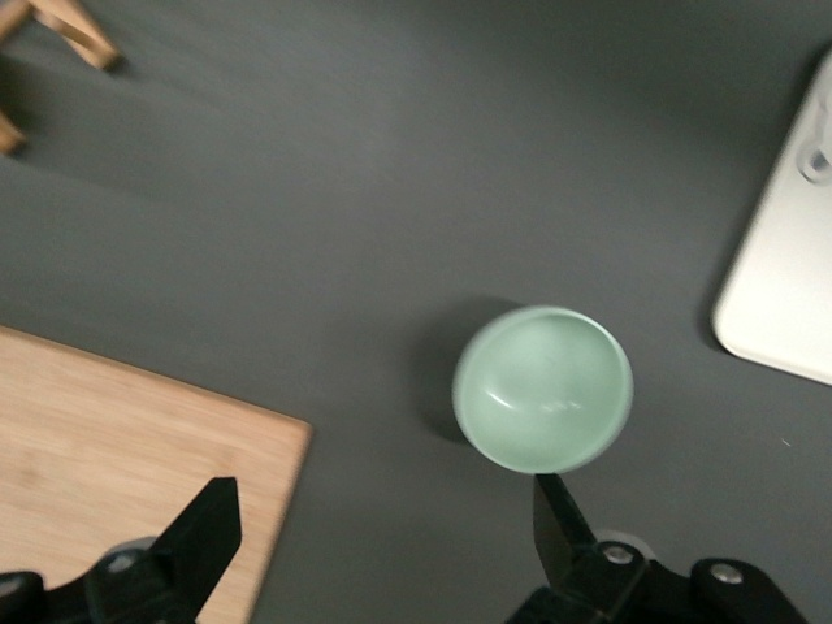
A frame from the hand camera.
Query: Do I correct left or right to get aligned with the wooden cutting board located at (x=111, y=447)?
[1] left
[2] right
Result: 1
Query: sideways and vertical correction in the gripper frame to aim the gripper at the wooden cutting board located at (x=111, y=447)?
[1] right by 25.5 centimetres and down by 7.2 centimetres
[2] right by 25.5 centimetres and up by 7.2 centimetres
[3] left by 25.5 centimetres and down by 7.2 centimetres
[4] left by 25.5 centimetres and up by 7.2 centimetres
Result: 3
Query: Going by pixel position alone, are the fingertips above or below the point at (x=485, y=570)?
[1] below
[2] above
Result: 2
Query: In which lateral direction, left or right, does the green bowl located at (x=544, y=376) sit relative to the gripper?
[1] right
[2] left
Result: 1
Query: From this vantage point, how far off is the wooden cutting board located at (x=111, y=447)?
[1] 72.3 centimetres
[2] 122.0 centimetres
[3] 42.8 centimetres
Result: 3
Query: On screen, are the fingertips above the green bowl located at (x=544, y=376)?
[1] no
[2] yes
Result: 1
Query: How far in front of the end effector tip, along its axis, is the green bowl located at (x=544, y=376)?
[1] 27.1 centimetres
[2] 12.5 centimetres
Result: 1
